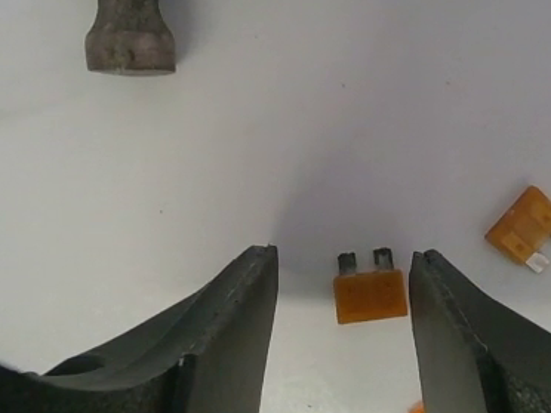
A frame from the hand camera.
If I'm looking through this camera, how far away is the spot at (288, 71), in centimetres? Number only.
14.8
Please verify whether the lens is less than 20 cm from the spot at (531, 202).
yes
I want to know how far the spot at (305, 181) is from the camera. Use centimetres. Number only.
15.3
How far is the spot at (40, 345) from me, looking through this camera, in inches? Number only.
6.6
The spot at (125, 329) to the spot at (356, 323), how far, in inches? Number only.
2.5
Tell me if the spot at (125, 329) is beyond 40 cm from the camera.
no
